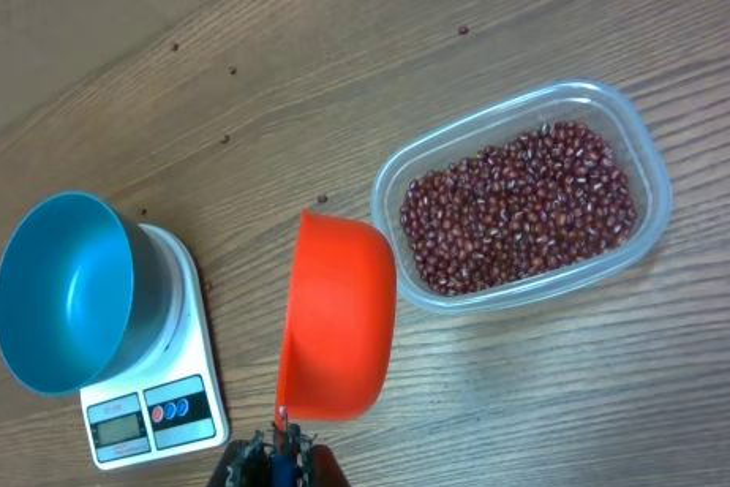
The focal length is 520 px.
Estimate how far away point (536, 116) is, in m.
0.32
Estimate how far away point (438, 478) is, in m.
0.36
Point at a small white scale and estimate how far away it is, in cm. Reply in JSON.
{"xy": [154, 416], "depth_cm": 46.0}
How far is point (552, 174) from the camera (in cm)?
31.8
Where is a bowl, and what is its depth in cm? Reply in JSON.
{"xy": [587, 101], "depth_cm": 29.8}
